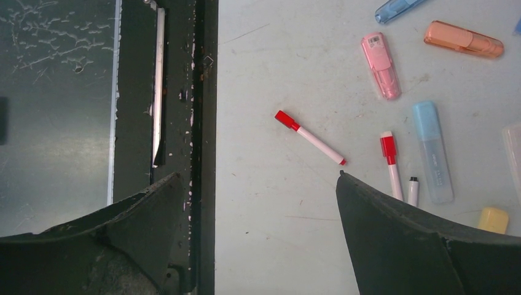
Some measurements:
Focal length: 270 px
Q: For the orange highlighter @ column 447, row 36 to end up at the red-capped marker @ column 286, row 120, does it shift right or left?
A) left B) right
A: A
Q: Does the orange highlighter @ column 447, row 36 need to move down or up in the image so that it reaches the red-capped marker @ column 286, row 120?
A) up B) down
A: B
